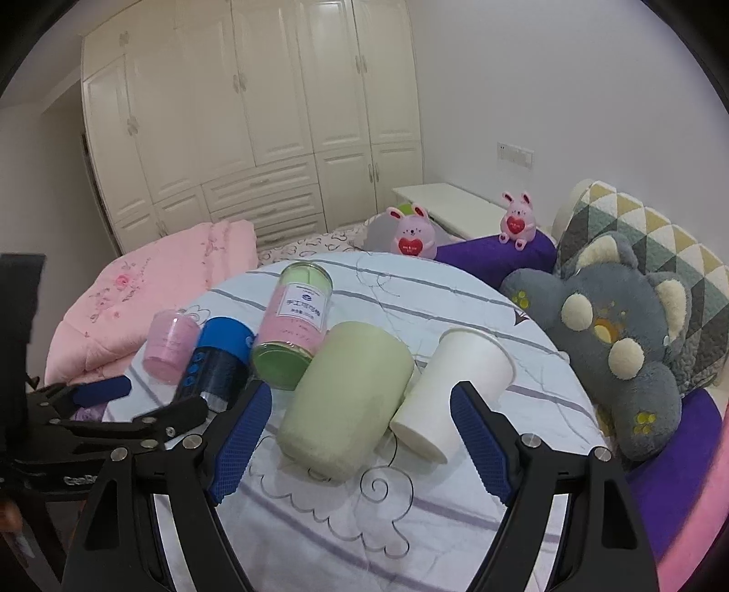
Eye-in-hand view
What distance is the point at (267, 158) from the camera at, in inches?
61.9 inches.
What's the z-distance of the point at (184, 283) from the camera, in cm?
83.1 centimetres.
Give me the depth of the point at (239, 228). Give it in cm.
132.2 centimetres.
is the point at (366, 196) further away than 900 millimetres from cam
Yep.
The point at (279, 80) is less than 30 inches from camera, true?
Nope.
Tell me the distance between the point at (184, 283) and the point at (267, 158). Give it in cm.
117.5 centimetres.
